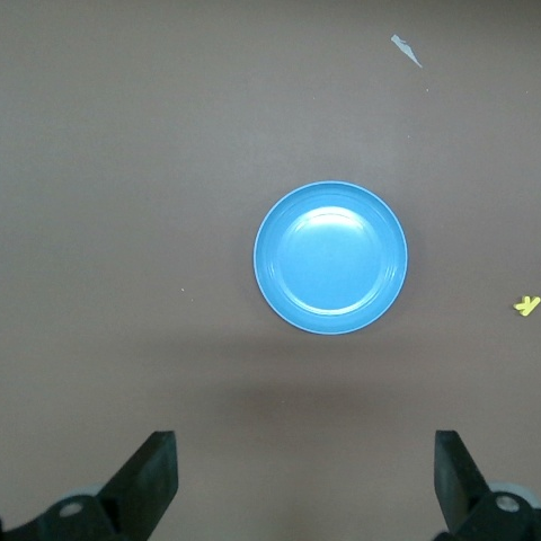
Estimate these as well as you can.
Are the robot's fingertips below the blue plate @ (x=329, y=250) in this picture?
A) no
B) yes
B
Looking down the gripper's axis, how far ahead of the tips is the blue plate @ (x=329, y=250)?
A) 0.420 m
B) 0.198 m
A
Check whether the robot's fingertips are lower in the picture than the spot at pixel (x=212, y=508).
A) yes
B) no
B
